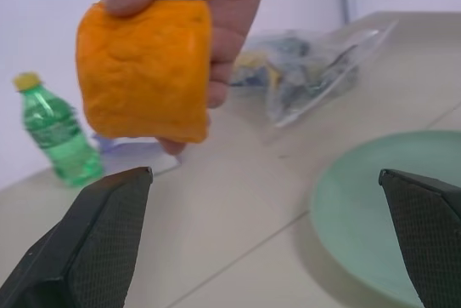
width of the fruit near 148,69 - 4.7cm
